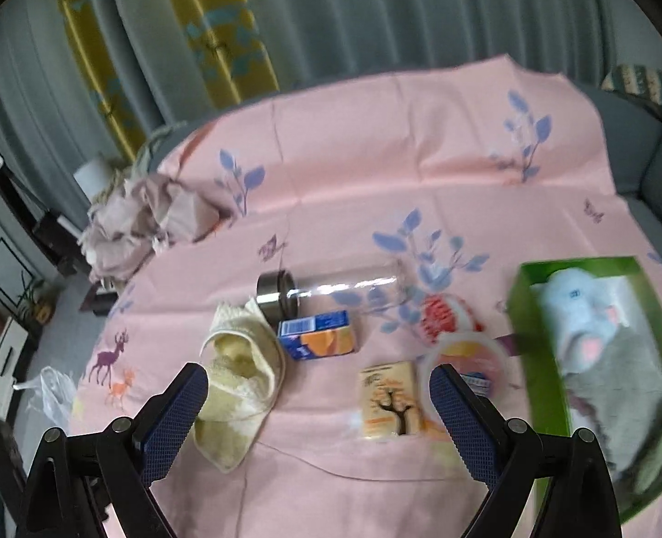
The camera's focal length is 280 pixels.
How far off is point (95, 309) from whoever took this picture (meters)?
1.123
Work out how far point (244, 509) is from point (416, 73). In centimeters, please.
73.2
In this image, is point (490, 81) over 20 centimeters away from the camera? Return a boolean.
true
